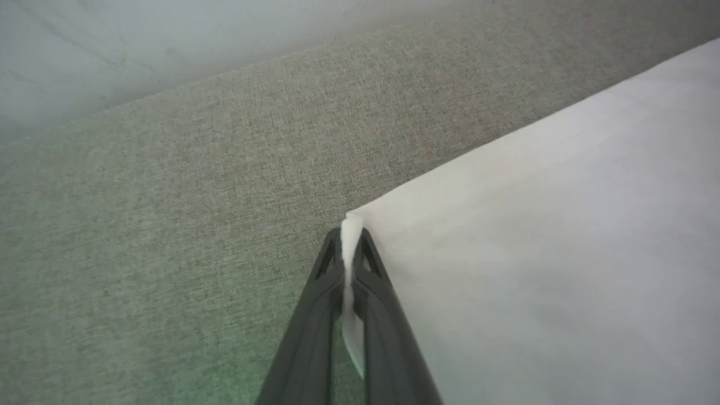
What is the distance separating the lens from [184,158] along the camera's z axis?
0.131m

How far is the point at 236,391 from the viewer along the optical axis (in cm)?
9.2

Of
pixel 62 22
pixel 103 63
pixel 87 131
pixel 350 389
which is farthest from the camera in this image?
pixel 103 63

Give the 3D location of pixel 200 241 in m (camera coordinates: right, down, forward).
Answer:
(-0.065, 0.019, 0.113)

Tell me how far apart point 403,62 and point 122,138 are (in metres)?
0.151

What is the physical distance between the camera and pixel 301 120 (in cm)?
13.6

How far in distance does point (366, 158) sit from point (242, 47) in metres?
0.176

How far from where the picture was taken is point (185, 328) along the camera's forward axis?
0.101 metres

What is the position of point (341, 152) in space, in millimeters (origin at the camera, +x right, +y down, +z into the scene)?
(-8, -19, 127)

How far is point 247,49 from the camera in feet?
0.753

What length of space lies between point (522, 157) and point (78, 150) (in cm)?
22.0

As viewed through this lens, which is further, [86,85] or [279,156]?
[86,85]

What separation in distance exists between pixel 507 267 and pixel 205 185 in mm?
131

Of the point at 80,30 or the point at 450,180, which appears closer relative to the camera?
the point at 450,180

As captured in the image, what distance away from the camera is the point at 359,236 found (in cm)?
9.7

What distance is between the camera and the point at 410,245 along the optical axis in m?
0.111

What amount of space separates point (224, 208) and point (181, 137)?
49 mm

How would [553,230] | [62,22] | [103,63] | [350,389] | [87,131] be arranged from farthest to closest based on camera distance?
[103,63], [62,22], [87,131], [553,230], [350,389]

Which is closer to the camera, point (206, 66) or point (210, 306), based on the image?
point (210, 306)

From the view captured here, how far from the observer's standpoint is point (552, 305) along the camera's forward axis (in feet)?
0.327

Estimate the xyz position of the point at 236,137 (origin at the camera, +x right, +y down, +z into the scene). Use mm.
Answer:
(-59, -27, 134)

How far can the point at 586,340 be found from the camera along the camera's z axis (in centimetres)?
9.4

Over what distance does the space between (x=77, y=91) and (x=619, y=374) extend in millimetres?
391
